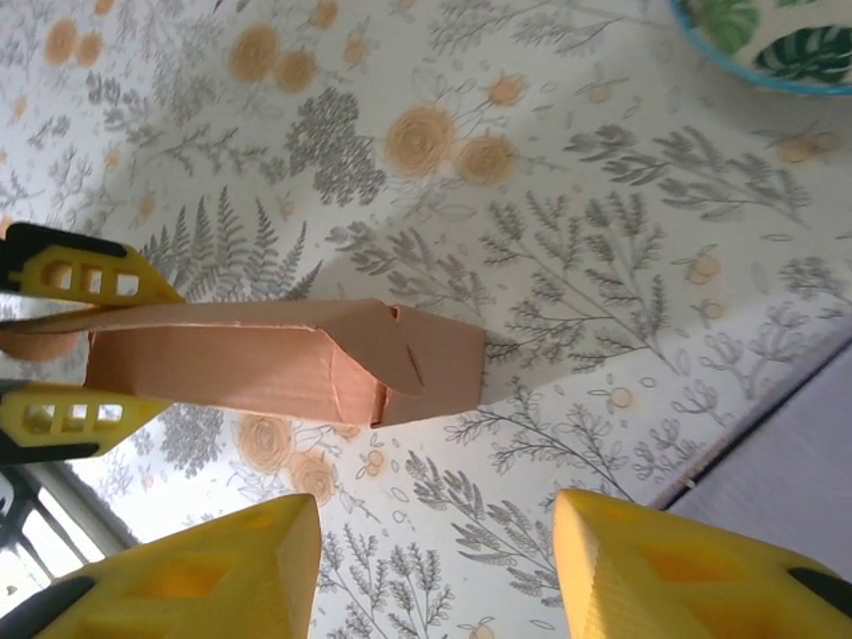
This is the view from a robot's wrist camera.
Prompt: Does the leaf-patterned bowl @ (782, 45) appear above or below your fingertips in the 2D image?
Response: above

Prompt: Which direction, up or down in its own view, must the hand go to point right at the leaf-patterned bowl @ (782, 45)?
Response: up

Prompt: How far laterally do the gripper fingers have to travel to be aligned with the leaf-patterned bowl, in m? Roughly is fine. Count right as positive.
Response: 0.15

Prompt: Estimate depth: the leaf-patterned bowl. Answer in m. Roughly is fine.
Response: 0.22

